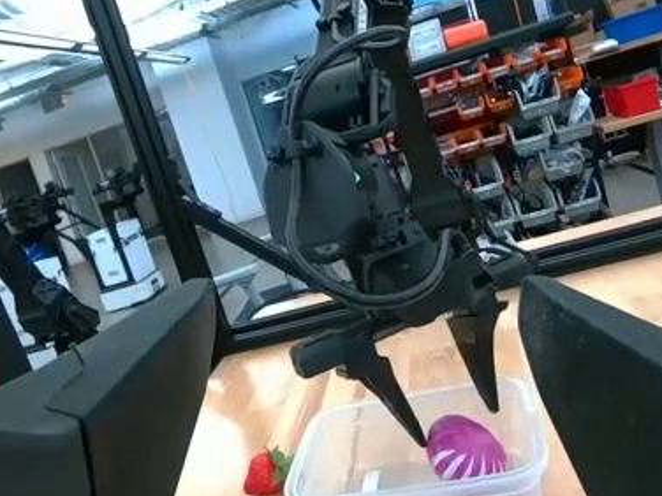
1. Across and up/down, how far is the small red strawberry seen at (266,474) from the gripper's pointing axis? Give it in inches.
1.8 inches to the left, then 12.5 inches down.
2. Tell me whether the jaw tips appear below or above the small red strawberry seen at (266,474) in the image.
Above.
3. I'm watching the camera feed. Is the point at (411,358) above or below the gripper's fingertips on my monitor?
Below.
